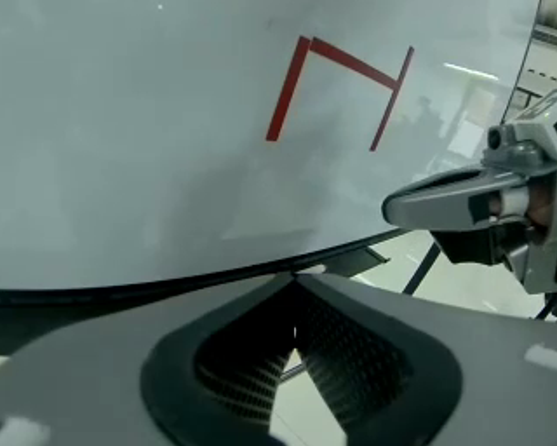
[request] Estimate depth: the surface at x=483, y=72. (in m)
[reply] I'd say 0.350 m.
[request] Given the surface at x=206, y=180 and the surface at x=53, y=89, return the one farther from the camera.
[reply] the surface at x=206, y=180
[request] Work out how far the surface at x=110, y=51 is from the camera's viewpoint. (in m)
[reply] The camera is 0.102 m from the surface at x=110, y=51.
